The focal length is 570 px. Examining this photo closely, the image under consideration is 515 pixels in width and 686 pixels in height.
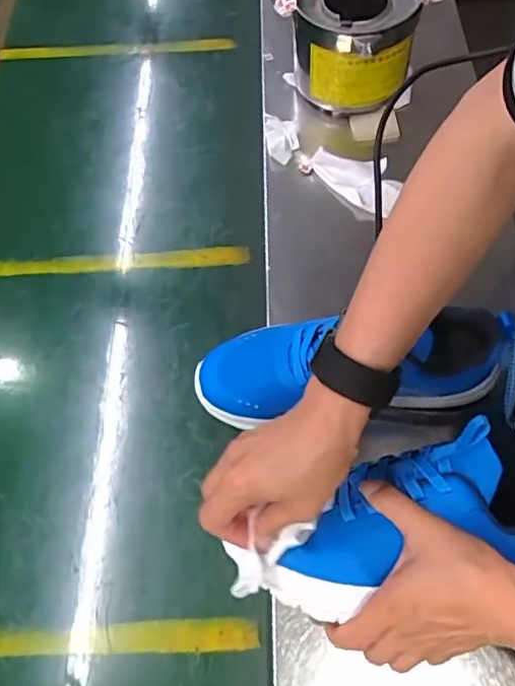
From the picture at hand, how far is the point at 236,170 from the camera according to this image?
2.180 ft

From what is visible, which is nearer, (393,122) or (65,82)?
(393,122)

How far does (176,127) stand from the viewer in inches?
27.65

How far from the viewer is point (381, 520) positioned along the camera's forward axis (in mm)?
391

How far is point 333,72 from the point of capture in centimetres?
60.1

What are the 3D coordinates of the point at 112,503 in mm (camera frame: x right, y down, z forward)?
(-128, 141, 524)

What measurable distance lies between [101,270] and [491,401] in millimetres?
418

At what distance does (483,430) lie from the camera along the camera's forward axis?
0.379 meters

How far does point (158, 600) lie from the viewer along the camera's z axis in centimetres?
49.2

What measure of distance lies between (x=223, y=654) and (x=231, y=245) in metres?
0.387

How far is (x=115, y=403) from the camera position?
562 millimetres

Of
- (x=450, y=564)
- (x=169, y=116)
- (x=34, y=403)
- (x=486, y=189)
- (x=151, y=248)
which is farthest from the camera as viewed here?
(x=169, y=116)

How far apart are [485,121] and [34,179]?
56.1 cm

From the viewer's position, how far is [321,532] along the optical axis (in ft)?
1.295

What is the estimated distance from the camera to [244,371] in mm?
475

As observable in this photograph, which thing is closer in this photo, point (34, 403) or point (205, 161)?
point (34, 403)

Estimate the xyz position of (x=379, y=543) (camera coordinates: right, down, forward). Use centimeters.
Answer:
(8.2, 13.3, 38.7)

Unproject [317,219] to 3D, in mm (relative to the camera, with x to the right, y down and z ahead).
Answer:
(66, -137, 617)

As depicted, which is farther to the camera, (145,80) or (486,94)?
(145,80)

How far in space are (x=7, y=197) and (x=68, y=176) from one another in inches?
3.01

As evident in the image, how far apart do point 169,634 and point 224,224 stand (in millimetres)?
401

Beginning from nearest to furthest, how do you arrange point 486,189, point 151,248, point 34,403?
point 486,189 → point 34,403 → point 151,248

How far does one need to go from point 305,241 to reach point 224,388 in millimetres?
207
